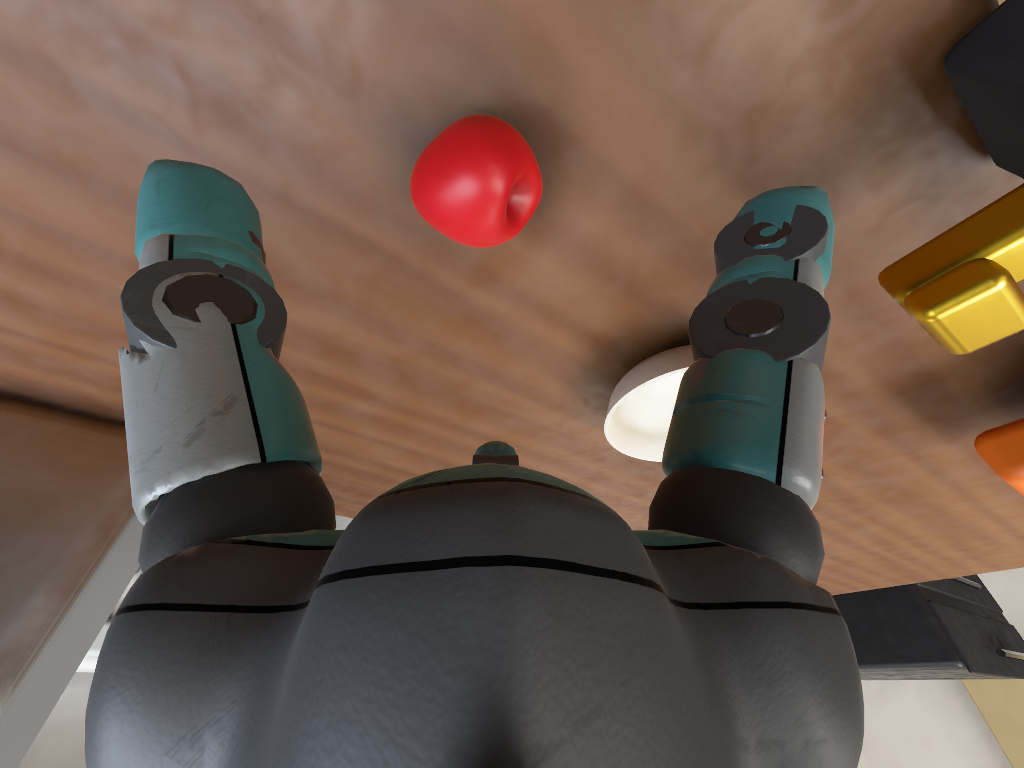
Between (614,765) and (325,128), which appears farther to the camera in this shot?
(325,128)

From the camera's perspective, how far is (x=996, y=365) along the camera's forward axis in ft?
1.11

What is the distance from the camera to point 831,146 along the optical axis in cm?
20.6

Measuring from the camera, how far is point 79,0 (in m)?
0.17

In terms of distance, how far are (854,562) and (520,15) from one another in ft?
3.83

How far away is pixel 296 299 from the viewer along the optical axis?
293 millimetres

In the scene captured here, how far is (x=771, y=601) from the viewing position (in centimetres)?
4.4

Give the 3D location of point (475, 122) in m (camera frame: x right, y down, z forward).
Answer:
(-0.017, -0.121, 0.172)

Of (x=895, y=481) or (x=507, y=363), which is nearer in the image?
(x=507, y=363)

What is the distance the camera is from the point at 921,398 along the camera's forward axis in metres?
0.38

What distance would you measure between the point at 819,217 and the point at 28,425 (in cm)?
64.0

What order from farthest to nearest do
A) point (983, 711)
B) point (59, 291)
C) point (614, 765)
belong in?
point (983, 711) → point (59, 291) → point (614, 765)

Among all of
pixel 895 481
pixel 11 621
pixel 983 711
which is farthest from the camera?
pixel 983 711

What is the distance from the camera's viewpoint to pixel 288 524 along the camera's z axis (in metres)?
0.05

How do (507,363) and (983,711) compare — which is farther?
(983,711)

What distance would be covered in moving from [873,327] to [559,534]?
40.7cm

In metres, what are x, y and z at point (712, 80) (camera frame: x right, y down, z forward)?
(0.100, -0.151, 0.185)

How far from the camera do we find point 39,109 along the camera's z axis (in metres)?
0.20

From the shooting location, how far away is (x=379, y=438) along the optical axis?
453 mm

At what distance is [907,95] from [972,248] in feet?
0.30

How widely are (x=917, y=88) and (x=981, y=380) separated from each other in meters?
0.33

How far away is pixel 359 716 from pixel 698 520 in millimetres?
49

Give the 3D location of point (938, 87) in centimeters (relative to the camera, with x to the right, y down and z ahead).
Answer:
(21.3, -14.8, 18.6)
